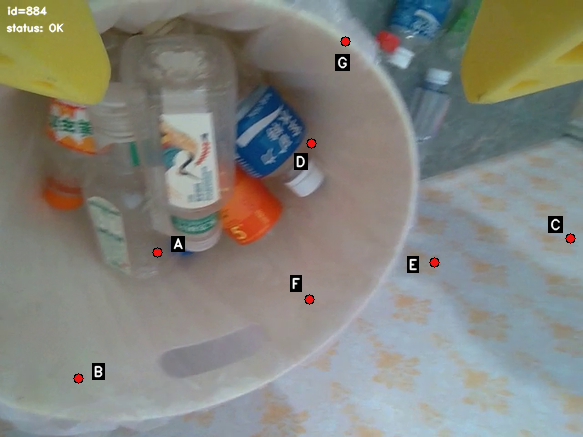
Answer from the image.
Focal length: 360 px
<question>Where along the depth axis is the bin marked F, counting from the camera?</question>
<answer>301 millimeters</answer>
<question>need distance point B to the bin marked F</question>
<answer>173 millimeters</answer>
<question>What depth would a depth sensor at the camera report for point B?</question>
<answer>224 millimeters</answer>
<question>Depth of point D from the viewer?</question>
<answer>302 millimeters</answer>
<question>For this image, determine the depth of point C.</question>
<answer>566 millimeters</answer>
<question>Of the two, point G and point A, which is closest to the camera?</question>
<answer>point G</answer>
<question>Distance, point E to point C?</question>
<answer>237 millimeters</answer>
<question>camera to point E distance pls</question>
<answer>537 millimeters</answer>
